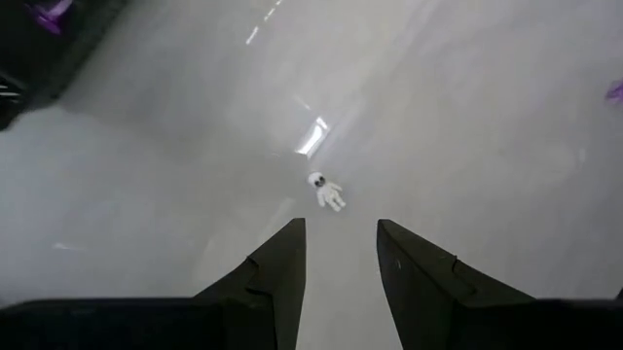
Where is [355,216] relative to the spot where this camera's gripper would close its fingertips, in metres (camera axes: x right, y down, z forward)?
(0.023, 0.011, 0.140)

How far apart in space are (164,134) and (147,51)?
54 millimetres

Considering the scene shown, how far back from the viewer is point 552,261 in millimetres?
306

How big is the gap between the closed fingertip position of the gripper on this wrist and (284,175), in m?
0.13

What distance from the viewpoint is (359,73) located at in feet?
0.78

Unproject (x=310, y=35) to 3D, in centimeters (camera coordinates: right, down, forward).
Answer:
(-0.3, -10.2, 22.5)

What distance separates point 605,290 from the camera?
0.33 m

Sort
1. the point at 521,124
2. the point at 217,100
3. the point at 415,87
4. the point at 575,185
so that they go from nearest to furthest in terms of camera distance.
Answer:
1. the point at 217,100
2. the point at 415,87
3. the point at 521,124
4. the point at 575,185

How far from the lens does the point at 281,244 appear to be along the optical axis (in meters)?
0.08

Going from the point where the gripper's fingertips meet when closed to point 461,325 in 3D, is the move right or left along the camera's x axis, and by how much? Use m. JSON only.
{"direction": "right", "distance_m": 0.016}

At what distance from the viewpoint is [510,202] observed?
285 millimetres

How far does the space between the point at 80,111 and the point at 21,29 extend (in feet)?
0.17

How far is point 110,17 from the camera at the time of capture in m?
0.19

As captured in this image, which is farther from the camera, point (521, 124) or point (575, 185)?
point (575, 185)

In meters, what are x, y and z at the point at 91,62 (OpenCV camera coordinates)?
(-0.139, -0.072, 0.195)

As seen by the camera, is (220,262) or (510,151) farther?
(510,151)

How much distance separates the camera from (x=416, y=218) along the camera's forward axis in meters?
0.26

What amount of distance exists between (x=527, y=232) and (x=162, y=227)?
1.034 ft

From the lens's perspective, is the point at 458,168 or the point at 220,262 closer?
the point at 220,262

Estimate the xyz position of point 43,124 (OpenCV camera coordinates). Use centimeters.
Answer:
(-16.7, -3.3, 19.3)

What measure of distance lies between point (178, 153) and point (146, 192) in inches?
1.33

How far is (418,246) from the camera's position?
8.3 cm

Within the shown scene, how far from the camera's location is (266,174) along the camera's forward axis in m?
0.23

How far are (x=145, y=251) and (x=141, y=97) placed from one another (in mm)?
104

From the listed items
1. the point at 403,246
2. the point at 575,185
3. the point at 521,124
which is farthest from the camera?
the point at 575,185

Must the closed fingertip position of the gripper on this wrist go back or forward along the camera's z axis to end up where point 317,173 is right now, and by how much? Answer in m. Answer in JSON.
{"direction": "forward", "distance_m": 0.127}

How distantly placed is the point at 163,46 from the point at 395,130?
176 millimetres
